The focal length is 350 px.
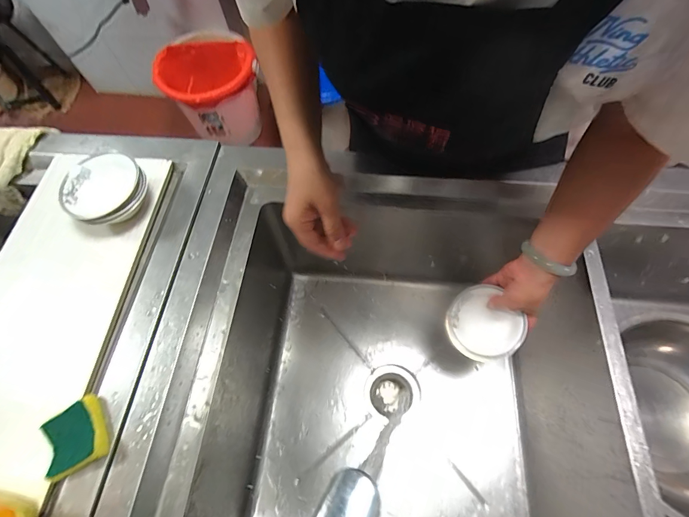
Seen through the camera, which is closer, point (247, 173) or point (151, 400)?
point (151, 400)

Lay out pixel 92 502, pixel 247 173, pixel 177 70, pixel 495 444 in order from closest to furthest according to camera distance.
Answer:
pixel 92 502
pixel 247 173
pixel 495 444
pixel 177 70

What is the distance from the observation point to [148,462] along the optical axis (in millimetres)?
398

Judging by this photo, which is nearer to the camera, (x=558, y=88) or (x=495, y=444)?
(x=558, y=88)

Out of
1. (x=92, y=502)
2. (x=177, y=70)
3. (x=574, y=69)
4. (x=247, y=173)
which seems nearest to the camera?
(x=574, y=69)

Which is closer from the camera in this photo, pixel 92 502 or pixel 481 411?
pixel 92 502

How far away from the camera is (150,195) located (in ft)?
1.803

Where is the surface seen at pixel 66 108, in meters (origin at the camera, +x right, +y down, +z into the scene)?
(-1.461, -0.791, 1.824)

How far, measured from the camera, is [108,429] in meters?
0.405

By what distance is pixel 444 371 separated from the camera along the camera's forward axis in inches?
27.88

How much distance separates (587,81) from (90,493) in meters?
0.595

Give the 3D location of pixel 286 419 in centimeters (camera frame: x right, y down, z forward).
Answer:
(-11.4, 31.5, 67.8)

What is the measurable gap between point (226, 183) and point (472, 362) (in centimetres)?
58.2

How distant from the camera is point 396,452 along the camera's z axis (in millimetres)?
648

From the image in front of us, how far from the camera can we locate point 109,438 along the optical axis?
1.317 feet

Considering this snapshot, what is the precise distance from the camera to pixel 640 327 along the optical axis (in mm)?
647

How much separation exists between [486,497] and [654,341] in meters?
0.400

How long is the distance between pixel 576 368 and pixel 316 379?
46.0cm

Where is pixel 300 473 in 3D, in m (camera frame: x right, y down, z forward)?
(-0.081, 0.394, 0.637)

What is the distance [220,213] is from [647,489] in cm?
63.9

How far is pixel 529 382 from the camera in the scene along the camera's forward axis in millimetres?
651

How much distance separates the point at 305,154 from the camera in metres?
0.395

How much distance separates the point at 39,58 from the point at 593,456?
8.239ft
